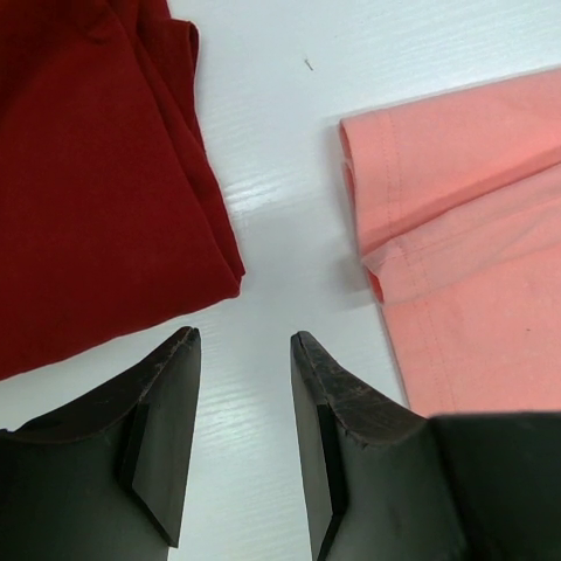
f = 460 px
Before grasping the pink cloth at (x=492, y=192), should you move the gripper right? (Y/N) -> Y
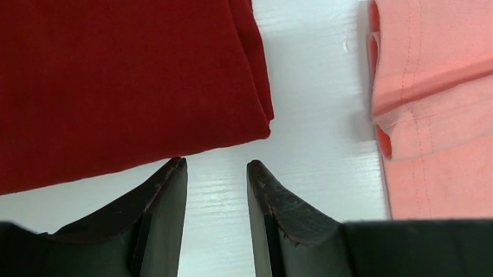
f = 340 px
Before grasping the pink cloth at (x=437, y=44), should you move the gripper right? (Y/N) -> Y
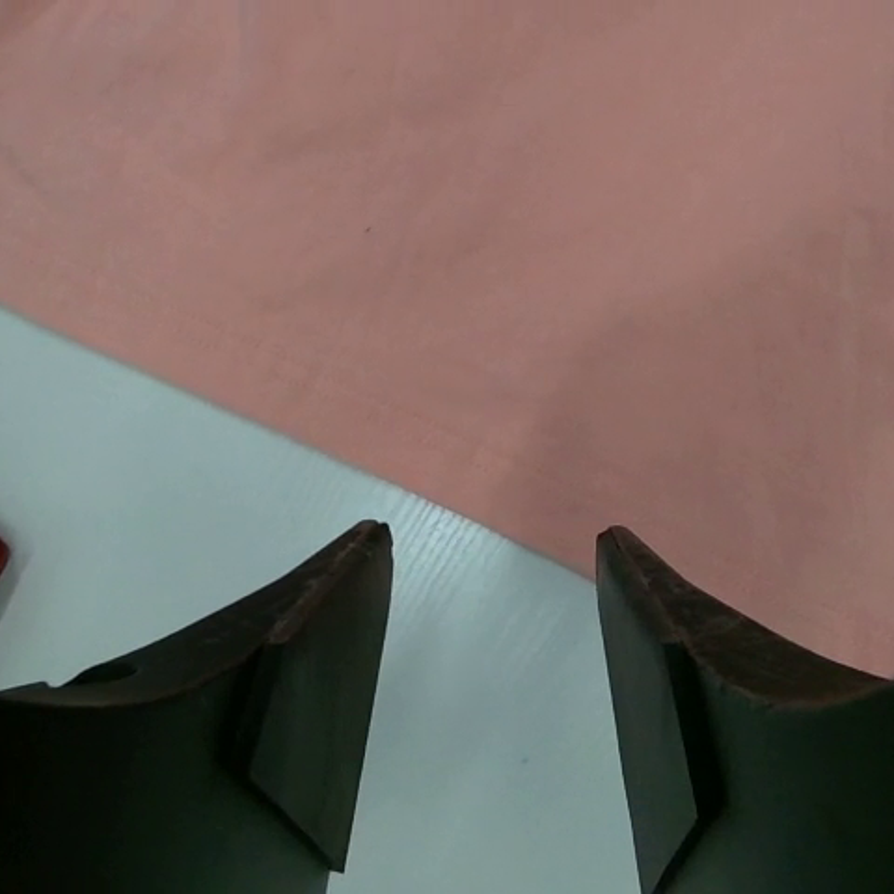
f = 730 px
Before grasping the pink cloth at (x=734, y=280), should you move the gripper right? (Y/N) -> Y
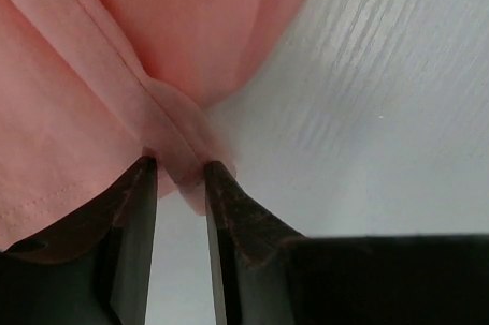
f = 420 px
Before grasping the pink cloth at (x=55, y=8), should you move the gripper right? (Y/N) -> N
